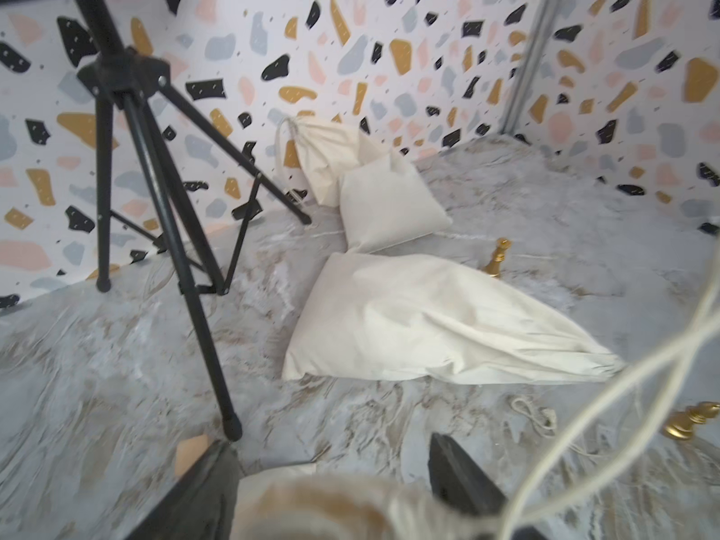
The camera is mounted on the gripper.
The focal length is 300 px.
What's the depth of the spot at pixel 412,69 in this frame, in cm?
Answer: The spot at pixel 412,69 sits about 57.7 cm away.
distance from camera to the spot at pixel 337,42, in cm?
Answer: Roughly 47.7 cm.
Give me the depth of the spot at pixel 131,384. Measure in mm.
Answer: Roughly 335 mm from the viewpoint.
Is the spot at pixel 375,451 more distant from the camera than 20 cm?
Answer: Yes.
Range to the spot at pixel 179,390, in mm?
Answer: Around 334 mm.
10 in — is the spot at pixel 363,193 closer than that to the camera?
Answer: No.
